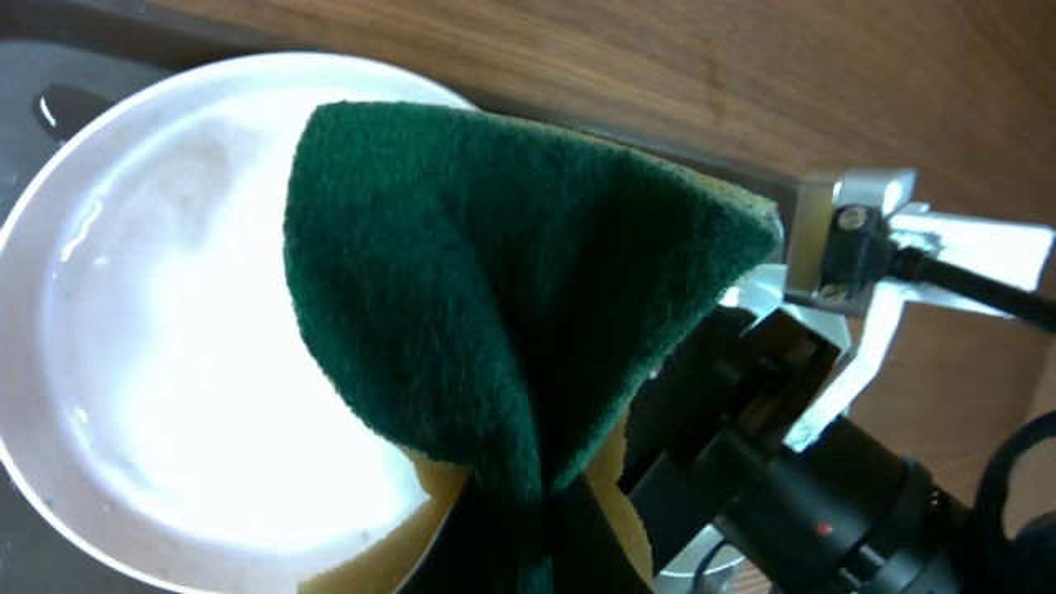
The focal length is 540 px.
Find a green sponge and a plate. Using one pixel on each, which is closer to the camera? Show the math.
Green sponge: at (515, 254), depth ≈ 7.7 cm
Plate: at (192, 456), depth ≈ 18.4 cm
Compare the depths: 7.7 < 18.4
Closer: green sponge
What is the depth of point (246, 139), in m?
0.170
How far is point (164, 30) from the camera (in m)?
0.151
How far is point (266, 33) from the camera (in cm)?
17.0
